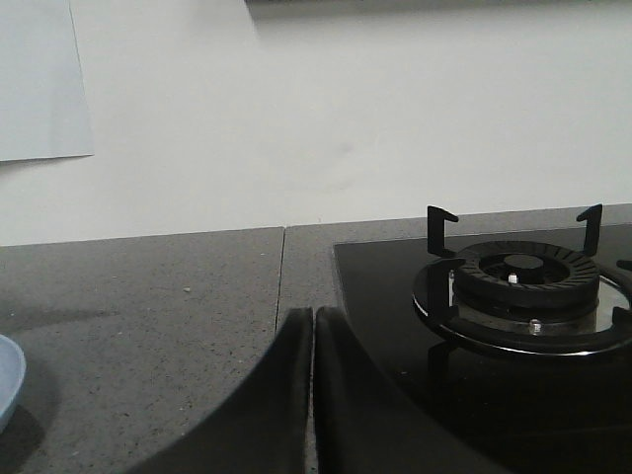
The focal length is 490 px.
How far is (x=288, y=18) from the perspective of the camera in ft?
1.937

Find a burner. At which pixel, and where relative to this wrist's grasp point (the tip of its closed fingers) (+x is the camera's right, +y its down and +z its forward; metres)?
(523, 287), offset (0.150, 0.020, 0.240)

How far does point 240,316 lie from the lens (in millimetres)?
415

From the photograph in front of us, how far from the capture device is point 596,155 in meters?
0.647

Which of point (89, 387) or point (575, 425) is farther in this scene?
point (89, 387)

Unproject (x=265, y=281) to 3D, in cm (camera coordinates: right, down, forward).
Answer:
(-5.3, 6.2, 48.3)

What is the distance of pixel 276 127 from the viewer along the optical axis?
24.47 inches

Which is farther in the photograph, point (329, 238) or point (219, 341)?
point (329, 238)

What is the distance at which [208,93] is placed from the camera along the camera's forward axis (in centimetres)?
61.0

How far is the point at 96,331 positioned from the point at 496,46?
21.48 inches

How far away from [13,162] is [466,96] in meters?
0.581

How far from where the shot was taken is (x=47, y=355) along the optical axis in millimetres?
375

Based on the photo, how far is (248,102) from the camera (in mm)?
613

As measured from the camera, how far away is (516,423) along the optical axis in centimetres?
26.9

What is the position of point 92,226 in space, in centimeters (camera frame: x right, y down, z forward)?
(-30.1, 0.9, 64.9)

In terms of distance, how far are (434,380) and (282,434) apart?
0.264 meters

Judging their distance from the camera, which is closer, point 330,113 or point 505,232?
point 505,232

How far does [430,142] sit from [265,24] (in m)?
0.253
